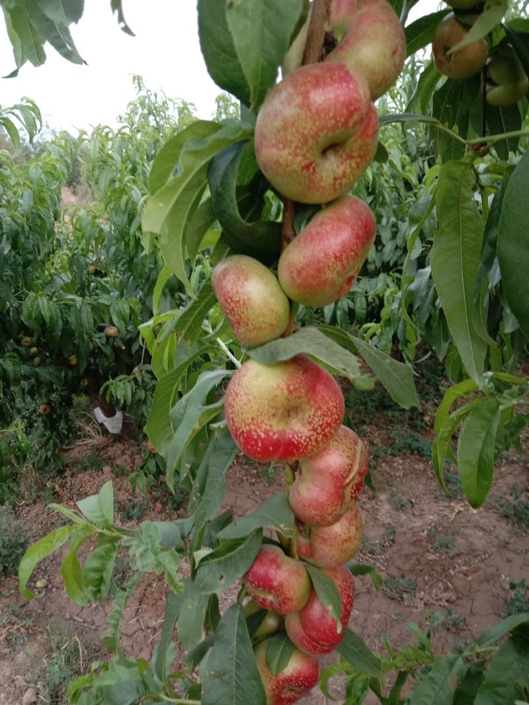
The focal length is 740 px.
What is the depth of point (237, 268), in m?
0.349
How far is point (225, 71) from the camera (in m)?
0.324
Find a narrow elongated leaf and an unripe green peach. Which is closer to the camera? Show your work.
Narrow elongated leaf: pixel (460, 261), depth ≈ 43.1 cm
Unripe green peach: pixel (328, 253), depth ≈ 33.2 cm
Compare the depths: 33.2 < 43.1
Answer: unripe green peach
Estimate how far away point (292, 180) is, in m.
0.320
